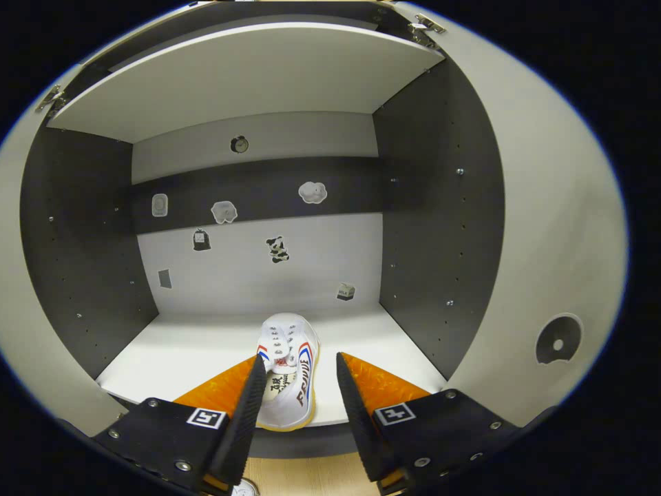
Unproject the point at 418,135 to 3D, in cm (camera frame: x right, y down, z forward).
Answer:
(13.0, -17.5, 25.0)

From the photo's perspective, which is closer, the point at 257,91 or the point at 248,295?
the point at 257,91

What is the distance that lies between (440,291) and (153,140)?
0.60m

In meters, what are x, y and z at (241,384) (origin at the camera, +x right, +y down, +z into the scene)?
(-0.047, 0.088, 0.093)

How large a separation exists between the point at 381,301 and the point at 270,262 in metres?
0.26

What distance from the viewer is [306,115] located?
35.1 cm

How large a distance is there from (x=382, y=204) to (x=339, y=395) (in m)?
0.38

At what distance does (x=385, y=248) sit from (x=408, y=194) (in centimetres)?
14.8

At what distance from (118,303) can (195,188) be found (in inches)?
11.69

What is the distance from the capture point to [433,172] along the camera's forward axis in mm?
246

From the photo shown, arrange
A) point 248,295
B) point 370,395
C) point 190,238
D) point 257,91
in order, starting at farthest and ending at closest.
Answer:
point 248,295
point 190,238
point 257,91
point 370,395

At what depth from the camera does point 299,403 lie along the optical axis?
0.530ft

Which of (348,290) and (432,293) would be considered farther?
(348,290)

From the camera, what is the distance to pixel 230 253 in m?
0.39

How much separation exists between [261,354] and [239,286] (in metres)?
0.20

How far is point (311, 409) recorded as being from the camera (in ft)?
0.58

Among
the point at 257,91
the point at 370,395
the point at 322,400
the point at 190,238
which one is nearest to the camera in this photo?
the point at 370,395

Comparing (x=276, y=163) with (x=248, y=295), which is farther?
(x=248, y=295)

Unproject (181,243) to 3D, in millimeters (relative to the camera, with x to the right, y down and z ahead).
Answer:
(-294, -12, 363)

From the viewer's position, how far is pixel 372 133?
0.38m

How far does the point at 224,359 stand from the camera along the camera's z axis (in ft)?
0.91

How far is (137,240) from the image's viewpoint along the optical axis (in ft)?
1.09

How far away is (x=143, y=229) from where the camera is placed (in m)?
0.33
